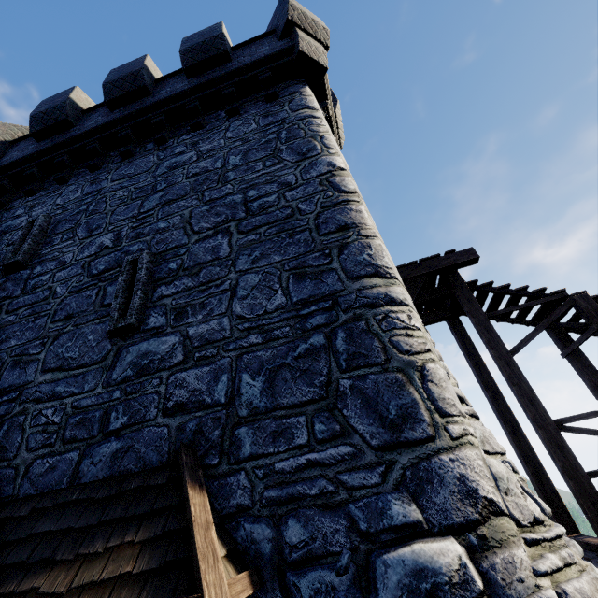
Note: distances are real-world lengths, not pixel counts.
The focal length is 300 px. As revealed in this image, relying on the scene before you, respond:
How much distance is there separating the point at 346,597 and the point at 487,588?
3.29 feet

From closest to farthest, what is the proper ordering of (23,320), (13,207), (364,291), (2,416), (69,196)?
(364,291) < (2,416) < (23,320) < (69,196) < (13,207)

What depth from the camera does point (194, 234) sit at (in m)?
5.27

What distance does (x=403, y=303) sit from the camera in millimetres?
3562

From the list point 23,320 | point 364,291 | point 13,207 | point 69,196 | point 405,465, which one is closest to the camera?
point 405,465

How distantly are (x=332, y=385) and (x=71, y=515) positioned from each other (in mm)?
2897

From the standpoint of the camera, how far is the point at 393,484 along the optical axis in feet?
8.43

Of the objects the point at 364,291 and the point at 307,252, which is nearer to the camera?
the point at 364,291

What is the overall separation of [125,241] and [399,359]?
5.38m

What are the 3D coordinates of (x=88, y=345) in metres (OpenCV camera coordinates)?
(-3.17, 0.69, 4.49)

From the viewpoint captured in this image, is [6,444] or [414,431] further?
[6,444]

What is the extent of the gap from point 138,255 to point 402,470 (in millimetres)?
5003

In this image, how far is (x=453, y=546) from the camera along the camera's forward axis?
2.20m

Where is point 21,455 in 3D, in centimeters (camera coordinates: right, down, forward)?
(-348, 197, 376)

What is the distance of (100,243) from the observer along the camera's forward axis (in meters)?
5.95

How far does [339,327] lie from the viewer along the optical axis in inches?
138

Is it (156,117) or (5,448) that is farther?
(156,117)

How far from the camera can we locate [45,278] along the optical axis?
19.0ft

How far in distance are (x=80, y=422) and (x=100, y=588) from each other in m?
2.06

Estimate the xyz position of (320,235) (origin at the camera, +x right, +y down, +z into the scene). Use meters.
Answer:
(0.31, -0.93, 4.41)

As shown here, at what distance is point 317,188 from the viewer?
503 cm

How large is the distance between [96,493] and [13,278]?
17.7 ft

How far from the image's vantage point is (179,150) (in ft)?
23.7
